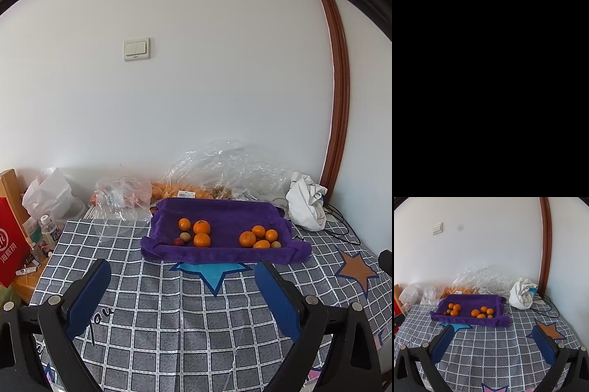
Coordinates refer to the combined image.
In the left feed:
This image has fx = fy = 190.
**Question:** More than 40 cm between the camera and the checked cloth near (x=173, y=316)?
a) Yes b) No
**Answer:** b) No

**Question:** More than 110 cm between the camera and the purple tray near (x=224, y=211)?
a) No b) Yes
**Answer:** a) No

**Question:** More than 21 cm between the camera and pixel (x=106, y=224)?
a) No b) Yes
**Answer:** b) Yes

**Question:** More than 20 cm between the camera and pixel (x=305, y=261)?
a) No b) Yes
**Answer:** b) Yes

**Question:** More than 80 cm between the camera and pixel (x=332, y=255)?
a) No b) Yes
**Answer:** a) No

